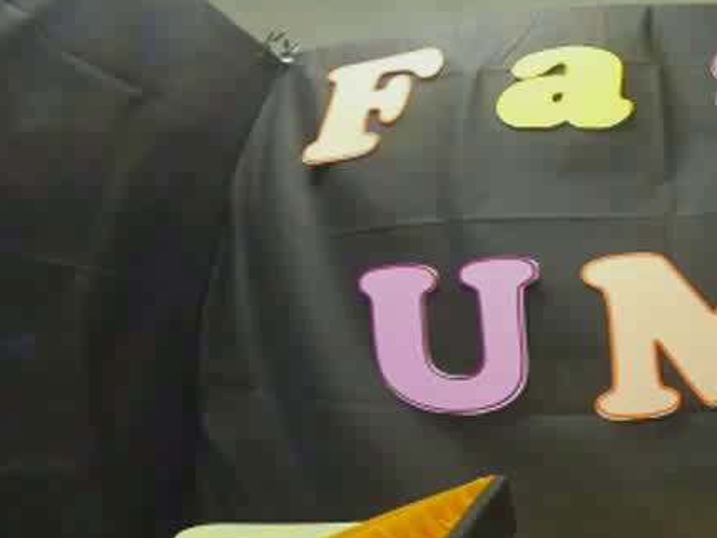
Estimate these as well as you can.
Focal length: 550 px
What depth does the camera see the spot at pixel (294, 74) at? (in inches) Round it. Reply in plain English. The range from the camera to the spot at pixel (294, 74) is 51 inches.
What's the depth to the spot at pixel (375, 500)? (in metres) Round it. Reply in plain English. From the lens, the spot at pixel (375, 500) is about 0.85 metres away.
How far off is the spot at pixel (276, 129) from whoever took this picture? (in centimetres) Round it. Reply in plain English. In this image, the depth of the spot at pixel (276, 129) is roughly 118 centimetres.
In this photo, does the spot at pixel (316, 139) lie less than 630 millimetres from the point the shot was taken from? No
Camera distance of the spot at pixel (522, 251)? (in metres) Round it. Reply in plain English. From the viewpoint of this photo, the spot at pixel (522, 251) is 0.75 metres away.
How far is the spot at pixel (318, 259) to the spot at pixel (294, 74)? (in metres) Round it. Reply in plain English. The 3D distance between the spot at pixel (318, 259) and the spot at pixel (294, 74) comes to 0.62 metres.
